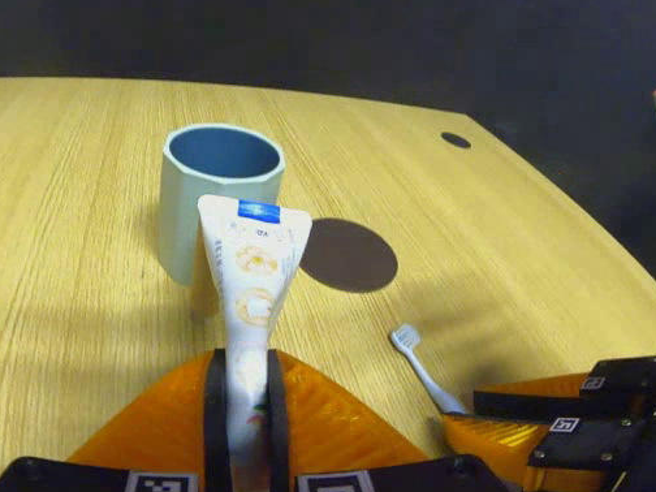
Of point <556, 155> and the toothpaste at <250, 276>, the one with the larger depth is point <556, 155>.
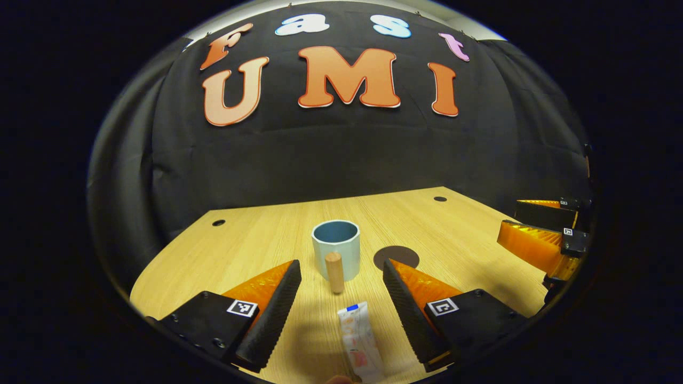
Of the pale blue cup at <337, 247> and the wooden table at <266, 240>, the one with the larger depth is the wooden table.
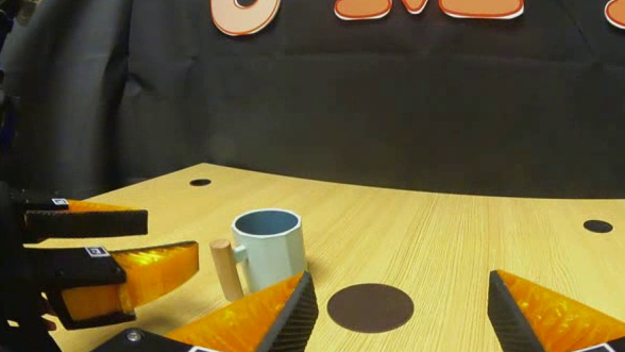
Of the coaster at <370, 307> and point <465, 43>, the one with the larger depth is point <465, 43>.
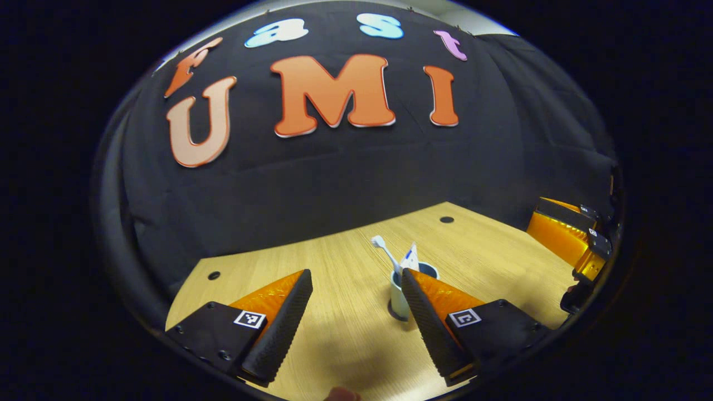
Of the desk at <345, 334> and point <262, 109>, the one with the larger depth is point <262, 109>.
